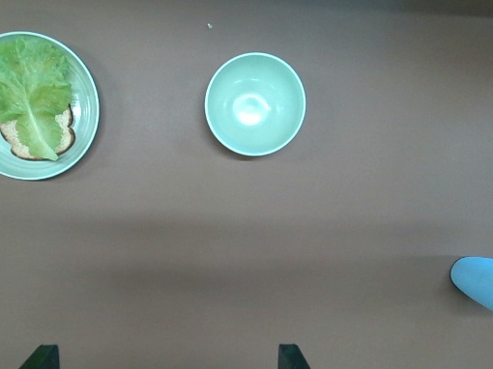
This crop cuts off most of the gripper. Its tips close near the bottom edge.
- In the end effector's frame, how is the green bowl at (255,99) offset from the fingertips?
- right 0.099 meters, up 0.190 meters, forward 0.389 meters
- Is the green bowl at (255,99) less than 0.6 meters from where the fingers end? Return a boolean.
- true
